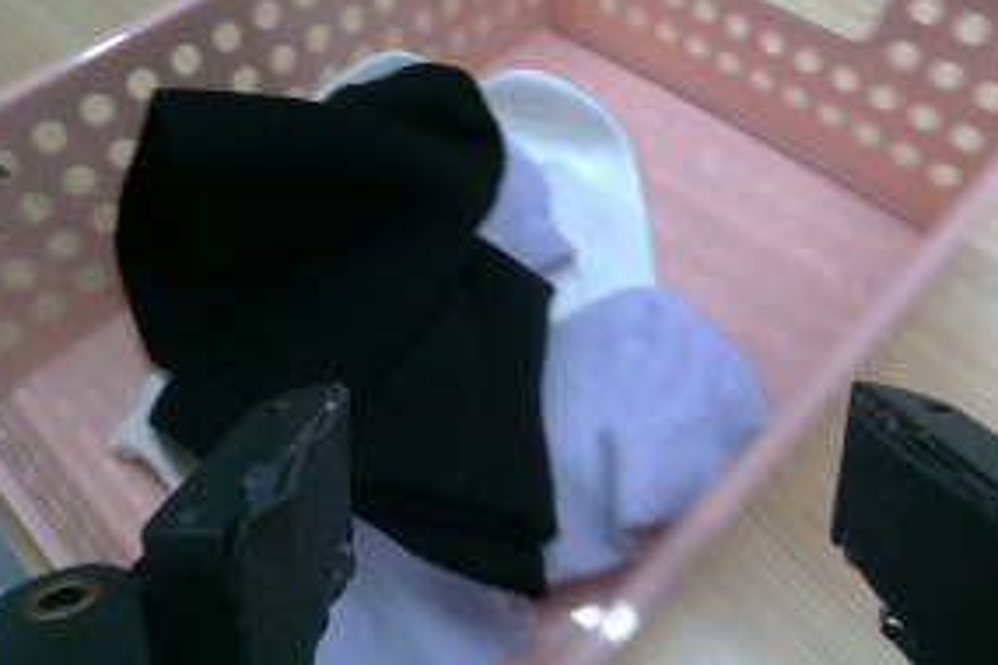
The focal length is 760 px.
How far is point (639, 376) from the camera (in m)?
0.232
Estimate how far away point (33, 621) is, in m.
0.061
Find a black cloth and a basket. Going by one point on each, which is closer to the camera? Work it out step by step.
Black cloth: at (313, 274), depth ~ 20.6 cm
Basket: at (831, 145), depth ~ 28.0 cm
Depths: 20.6 < 28.0
Closer to the camera: black cloth
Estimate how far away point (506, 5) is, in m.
0.312
